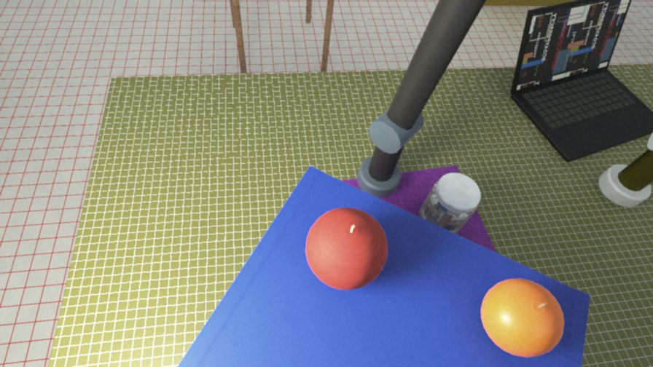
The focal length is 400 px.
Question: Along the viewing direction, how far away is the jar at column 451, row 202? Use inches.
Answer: 25.6 in

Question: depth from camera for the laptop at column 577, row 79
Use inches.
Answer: 39.1 in

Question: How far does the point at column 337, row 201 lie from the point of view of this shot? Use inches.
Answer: 17.5 in

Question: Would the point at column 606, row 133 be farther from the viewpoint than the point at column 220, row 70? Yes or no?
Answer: No

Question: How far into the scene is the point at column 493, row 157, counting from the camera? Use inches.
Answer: 33.4 in

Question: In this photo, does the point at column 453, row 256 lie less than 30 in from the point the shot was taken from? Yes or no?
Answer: Yes

